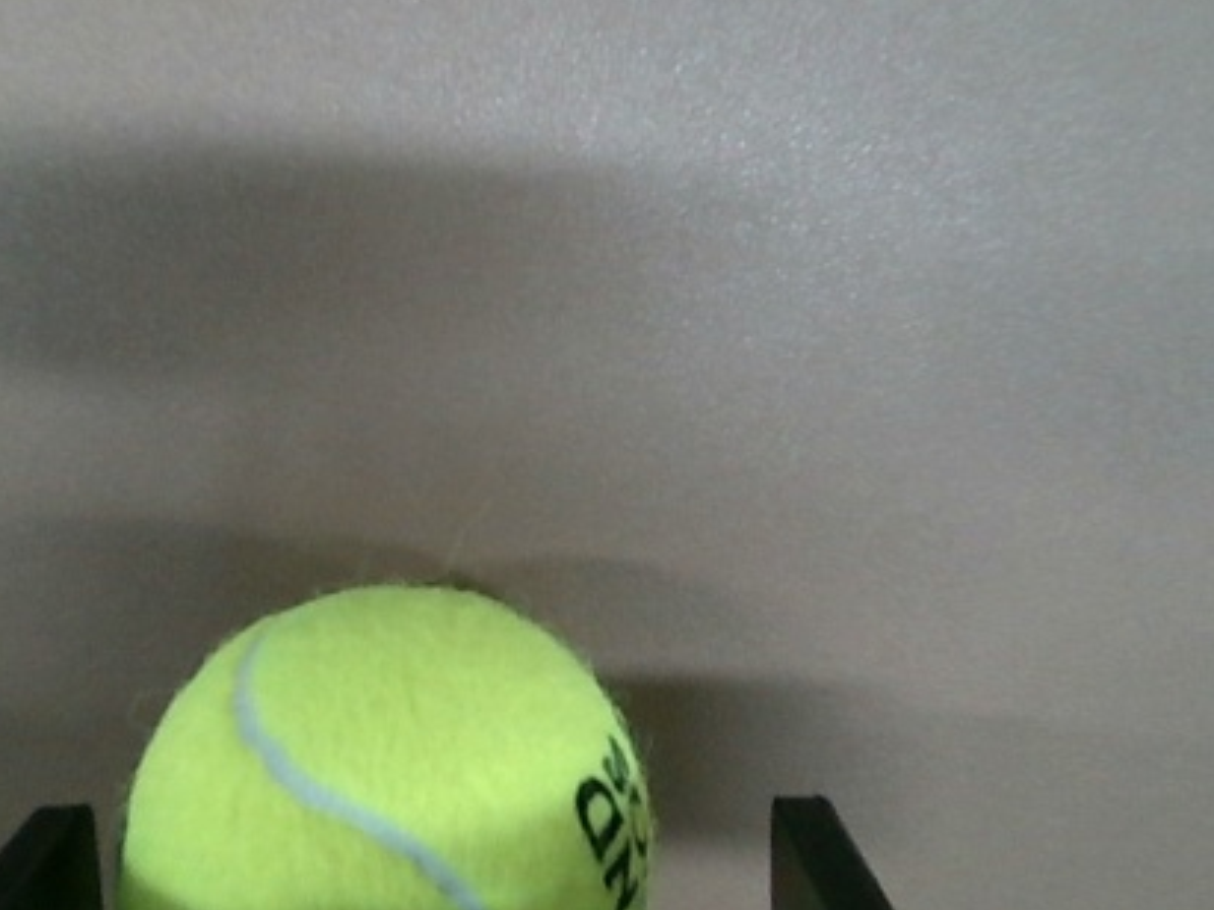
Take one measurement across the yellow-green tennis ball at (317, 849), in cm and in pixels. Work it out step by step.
Physical size ≈ 6.1 cm
Opposite edges: (122, 849), (648, 849)
Size in pixels = 648 - 122 = 526 px
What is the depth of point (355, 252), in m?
0.164
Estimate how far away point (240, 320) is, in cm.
16.5
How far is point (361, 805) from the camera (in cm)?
11.9
